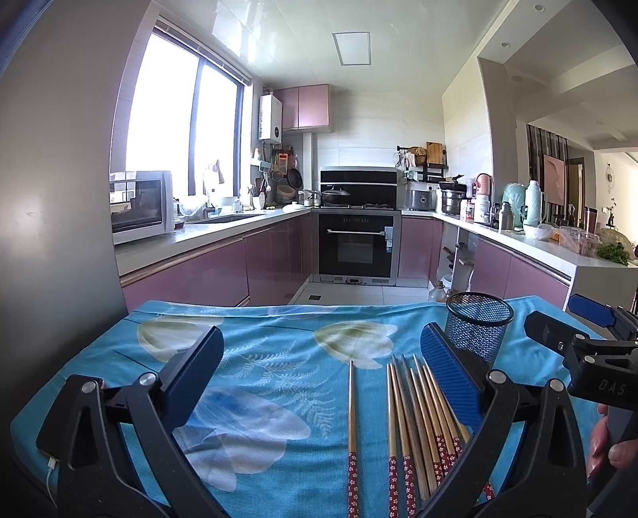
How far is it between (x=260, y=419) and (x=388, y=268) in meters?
2.382

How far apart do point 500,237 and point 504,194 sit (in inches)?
29.24

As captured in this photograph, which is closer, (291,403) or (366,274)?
(291,403)

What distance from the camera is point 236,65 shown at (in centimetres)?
169.4

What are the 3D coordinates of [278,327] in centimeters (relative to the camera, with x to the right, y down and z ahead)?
(-7.1, 11.4, 39.0)

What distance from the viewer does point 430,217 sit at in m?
2.234

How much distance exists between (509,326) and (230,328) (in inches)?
19.87

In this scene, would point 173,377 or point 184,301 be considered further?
point 184,301

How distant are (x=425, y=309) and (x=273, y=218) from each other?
4.145 feet

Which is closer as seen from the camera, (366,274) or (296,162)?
(366,274)

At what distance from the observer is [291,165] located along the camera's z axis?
9.256 ft

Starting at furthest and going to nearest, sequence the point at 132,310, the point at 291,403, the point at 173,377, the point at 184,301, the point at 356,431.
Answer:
1. the point at 184,301
2. the point at 132,310
3. the point at 291,403
4. the point at 356,431
5. the point at 173,377

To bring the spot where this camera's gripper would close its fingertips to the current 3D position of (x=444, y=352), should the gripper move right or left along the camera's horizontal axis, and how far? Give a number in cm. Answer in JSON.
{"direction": "right", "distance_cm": 5.1}

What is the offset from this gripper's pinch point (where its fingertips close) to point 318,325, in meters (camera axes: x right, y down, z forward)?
(-0.005, 0.078, 0.269)

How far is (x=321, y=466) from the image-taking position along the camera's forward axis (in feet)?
0.513

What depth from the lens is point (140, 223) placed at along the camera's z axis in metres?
0.699

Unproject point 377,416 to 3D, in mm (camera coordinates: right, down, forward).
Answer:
(59, 167, 214)

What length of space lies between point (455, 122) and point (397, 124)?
747mm

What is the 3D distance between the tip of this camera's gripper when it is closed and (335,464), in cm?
14.9

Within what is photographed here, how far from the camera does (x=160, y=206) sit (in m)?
0.767

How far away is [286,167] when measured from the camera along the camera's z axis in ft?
9.147

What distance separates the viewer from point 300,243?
2224mm

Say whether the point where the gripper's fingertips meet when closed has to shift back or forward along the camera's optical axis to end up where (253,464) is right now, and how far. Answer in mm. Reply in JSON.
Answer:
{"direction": "forward", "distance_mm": 22}

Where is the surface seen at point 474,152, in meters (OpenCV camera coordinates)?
(1.354, -0.931, 1.726)

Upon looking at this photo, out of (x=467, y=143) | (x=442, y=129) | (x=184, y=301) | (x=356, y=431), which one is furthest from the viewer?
(x=442, y=129)

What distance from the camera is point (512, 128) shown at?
1286 mm

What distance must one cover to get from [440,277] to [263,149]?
2215 mm
